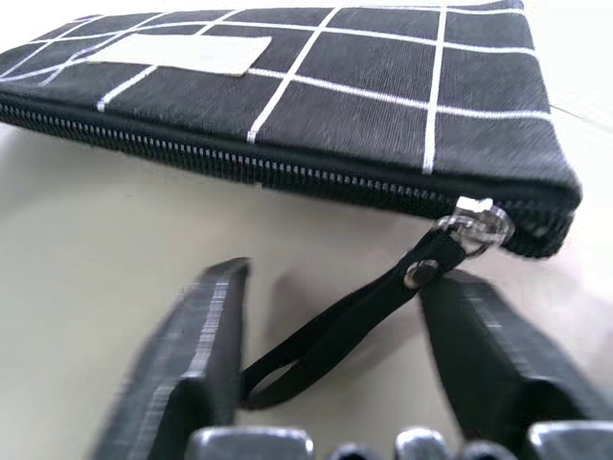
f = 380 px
Operator: is the zipper slider at (474, 225) closer than 0.056m to the camera
Robot: Nope
Operator: depth from camera for the point at (538, 167)
I need it in metres. Roughly is fine. Leave out the unit.
Robot: 0.08
Operator: The point at (352, 331) to the zipper slider at (474, 225), how far in metres? Roughly is fine. Leave out the unit.
Robot: 0.04
